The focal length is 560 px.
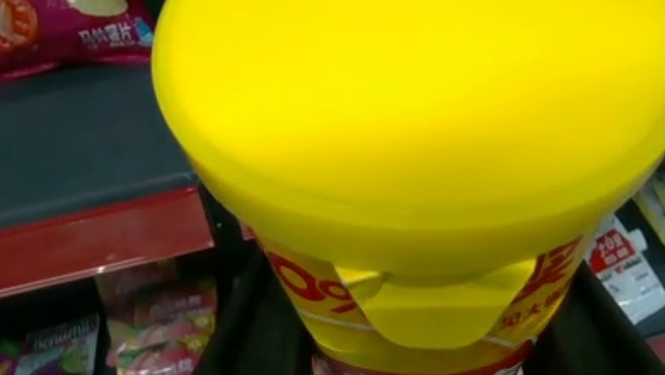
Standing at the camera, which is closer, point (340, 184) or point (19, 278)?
point (340, 184)

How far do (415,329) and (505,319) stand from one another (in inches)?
0.51

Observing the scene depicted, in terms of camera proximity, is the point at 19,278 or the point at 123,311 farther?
the point at 123,311

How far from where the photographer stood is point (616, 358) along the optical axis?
2.92 inches

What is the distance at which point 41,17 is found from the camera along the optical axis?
1.385 feet

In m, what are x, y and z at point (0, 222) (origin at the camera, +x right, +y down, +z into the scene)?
(-0.190, 0.021, 0.329)

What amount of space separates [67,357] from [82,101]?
0.449m

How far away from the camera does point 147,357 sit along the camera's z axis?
676 mm

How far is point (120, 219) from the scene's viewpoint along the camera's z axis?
331 mm

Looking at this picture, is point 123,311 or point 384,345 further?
point 123,311

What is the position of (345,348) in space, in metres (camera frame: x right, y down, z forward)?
(0.002, 0.023, 0.077)

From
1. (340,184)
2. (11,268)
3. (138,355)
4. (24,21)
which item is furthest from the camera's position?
(138,355)

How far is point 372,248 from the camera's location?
5.2 centimetres

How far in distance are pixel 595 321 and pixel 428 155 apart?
0.155ft

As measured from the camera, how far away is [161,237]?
33.8cm

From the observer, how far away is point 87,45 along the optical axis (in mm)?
437

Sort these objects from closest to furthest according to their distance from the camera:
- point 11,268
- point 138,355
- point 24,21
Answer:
point 11,268, point 24,21, point 138,355

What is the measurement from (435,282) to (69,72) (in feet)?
1.524

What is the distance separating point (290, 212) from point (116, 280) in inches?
31.58

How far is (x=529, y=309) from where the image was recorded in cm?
6.9

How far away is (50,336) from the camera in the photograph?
2.495 ft

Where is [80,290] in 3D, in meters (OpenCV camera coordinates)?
(-0.360, 0.150, 0.808)
